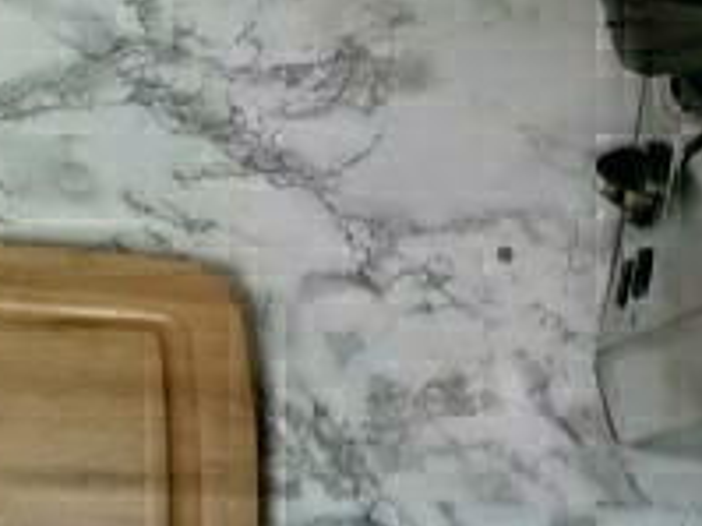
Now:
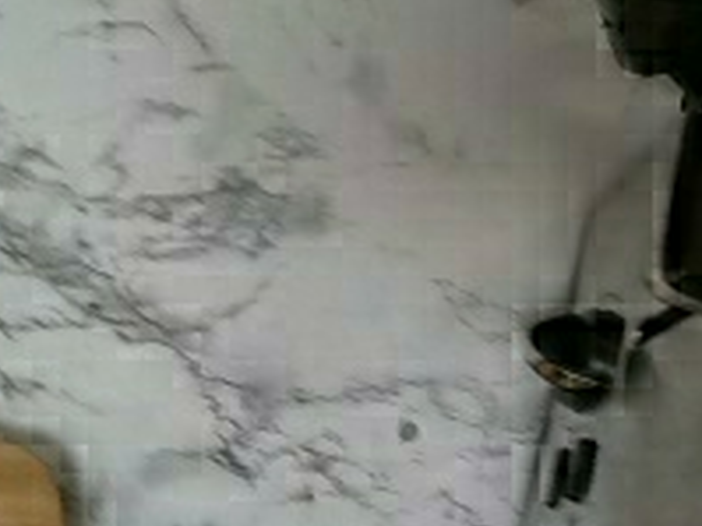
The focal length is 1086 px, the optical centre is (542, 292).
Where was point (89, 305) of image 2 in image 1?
[244, 157]
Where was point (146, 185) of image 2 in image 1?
[277, 56]
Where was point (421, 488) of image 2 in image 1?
[518, 301]
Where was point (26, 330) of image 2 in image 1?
[197, 179]
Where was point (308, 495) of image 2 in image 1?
[428, 308]
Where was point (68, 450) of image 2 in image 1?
[240, 273]
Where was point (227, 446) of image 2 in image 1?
[361, 269]
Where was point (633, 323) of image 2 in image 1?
[678, 149]
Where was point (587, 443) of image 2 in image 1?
[646, 251]
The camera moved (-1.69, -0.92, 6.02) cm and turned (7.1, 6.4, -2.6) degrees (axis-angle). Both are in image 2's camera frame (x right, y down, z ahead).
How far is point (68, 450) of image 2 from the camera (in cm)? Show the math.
In image 1: (240, 273)
Lens distortion: small
Without the rotation = (240, 273) rotated by (-7.1, -6.4, 2.6) degrees = (101, 393)
Parallax in y = 393 - 450 = -57 px
Pixels from centre = 393 - 292 = 101 px
Depth = (focal length * move down - pixels from centre * move ahead) / parallax = (1086 * (-0.92) - 101 * 6.02) / (-57) = (-999.12 - 608.02) / (-57) = -1607.14 / (-57) = 28.2 cm
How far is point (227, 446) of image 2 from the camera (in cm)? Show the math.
In image 1: (361, 269)
Lens distortion: small
Without the rotation = (361, 269) rotated by (-7.1, -6.4, 2.6) degrees = (230, 394)
Parallax in y = 394 - 446 = -52 px
Pixels from centre = 394 - 292 = 102 px
Depth = (focal length * move down - pixels from centre * move ahead) / parallax = (1086 * (-0.92) - 102 * 6.02) / (-52) = (-999.12 - 614.04) / (-52) = -1613.16 / (-52) = 31.0 cm
